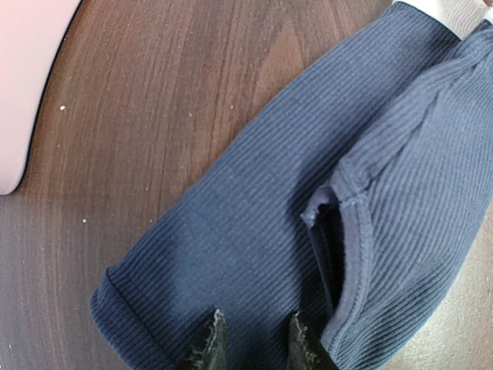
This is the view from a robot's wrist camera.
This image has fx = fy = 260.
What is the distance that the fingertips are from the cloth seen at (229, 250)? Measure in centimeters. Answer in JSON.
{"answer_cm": 3.3}
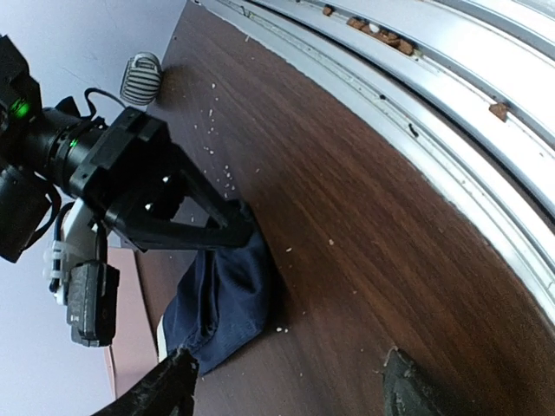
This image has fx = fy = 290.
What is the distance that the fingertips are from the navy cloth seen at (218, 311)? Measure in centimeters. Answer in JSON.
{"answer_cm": 13.7}
